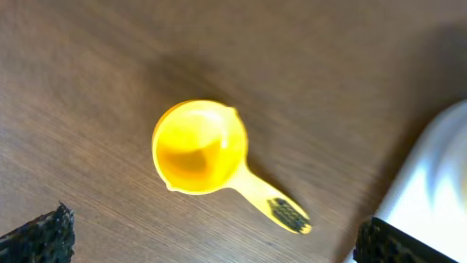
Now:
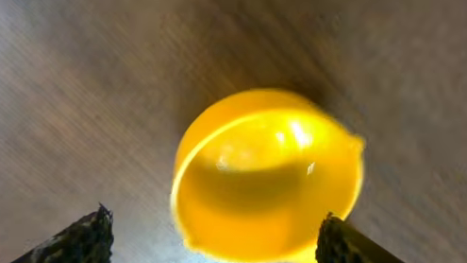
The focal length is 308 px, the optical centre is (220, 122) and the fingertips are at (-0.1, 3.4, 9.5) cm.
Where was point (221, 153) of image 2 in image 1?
[176, 144]
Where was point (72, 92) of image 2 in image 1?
[89, 133]
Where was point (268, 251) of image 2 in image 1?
[214, 183]
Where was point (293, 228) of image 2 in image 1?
[224, 169]
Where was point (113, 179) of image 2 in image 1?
[122, 178]
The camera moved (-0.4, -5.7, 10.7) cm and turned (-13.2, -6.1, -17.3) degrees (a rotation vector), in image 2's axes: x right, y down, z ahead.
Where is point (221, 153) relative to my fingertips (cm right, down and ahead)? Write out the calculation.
In image 1: (176, 144)
Lens distortion: small
Corrected for the turn = (176, 144) rotated by (13.2, 6.1, 17.3) degrees = (215, 64)
Shift in y = 64 - 153 = -89 px
Pixels from centre = 64 - 122 = -58 px
Depth = (focal length * move down - pixels from centre * move ahead) / shift = (308 * (-5.7) - (-58) * 10.7) / (-89) = (-1755.6 - (-620.6)) / (-89) = -1135 / (-89) = 12.8 cm
Right of the camera = (x - centre x) * depth / focal length = (221 - 220) * 12.8 / 308 = 0.0 cm
Down from the camera = (y - centre y) * depth / focal length = (153 - 122) * 12.8 / 308 = 1.3 cm
Offset = (right, down, depth) - fingertips = (0.0, 1.3, 12.8) - (-0.1, 3.4, 9.5) = (0.1, -2.1, 3.3) cm
Would the fingertips close on that exact spot? no
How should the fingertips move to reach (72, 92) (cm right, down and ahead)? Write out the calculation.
In image 1: (89, 133)
Lens distortion: small
Corrected for the turn = (89, 133) rotated by (13.2, 6.1, 17.3) degrees = (136, 28)
Shift in x = 136 - 72 = 64 px
Pixels from centre = 136 - 220 = -84 px
Depth = (focal length * move right - pixels from centre * move ahead) / shift = (308 * (-0.4) - (-84) * 10.7) / 64 = (-123.2 - (-898.8)) / 64 = 775.6 / 64 = 12.1 cm
Right of the camera = (x - centre x) * depth / focal length = (72 - 220) * 12.1 / 308 = -5.8 cm
Down from the camera = (y - centre y) * depth / focal length = (92 - 122) * 12.1 / 308 = -1.2 cm
Offset = (right, down, depth) - fingertips = (-5.8, -1.2, 12.1) - (-0.1, 3.4, 9.5) = (-5.7, -4.6, 2.6) cm
Would the fingertips close on that exact spot? no
